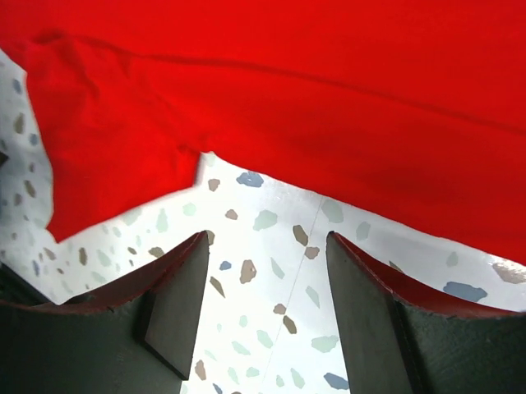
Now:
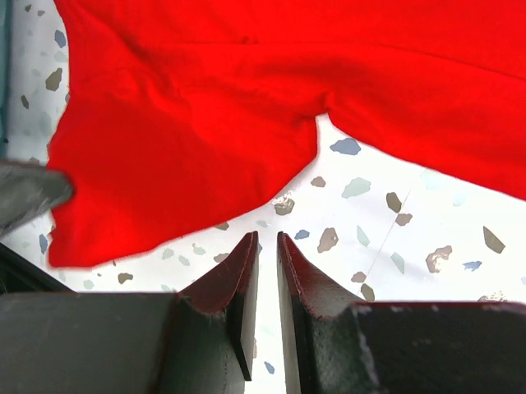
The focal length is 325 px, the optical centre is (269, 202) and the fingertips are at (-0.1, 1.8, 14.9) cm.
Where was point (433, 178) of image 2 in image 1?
[334, 209]
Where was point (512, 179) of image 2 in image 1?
[404, 207]
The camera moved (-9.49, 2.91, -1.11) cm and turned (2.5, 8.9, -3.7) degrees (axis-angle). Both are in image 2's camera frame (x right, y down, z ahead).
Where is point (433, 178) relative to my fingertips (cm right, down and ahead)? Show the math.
Same point in image 1: (334, 209)
Lens distortion: small
With the camera's turn undone = (334, 209) rotated by (-2.5, -8.9, 3.7) degrees = (282, 225)
Shift in x = 282 - 433 = -151 px
Pixels from centre = 282 - 269 = 13 px
Depth = (focal length × move right - pixels from centre × move ahead) / shift = (325 × (-9.49) - 13 × (-1.11)) / (-151) = (-3084.25 - (-14.43)) / (-151) = -3069.82 / (-151) = 20.3 cm
Right of the camera ≈ 10.4 cm
Down from the camera ≈ -1.5 cm
From the fingertips = (right, down, depth) - fingertips = (10.4, -1.5, 20.3) - (-0.1, 1.8, 14.9) = (10.5, -3.3, 5.4) cm
Would closing now pinch that exact spot? no
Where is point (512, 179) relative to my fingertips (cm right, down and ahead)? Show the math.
Same point in image 1: (404, 207)
Lens distortion: small
With the camera's turn undone = (404, 207) rotated by (-2.5, -8.9, 3.7) degrees = (347, 227)
Shift in x = 347 - 512 = -165 px
Pixels from centre = 347 - 269 = 78 px
Depth = (focal length × move right - pixels from centre × move ahead) / shift = (325 × (-9.49) - 78 × (-1.11)) / (-165) = (-3084.25 - (-86.58)) / (-165) = -2997.67 / (-165) = 18.2 cm
Right of the camera ≈ 13.9 cm
Down from the camera ≈ -1.3 cm
From the fingertips = (right, down, depth) - fingertips = (13.9, -1.3, 18.2) - (-0.1, 1.8, 14.9) = (14.0, -3.1, 3.3) cm
Would closing now pinch that exact spot? no
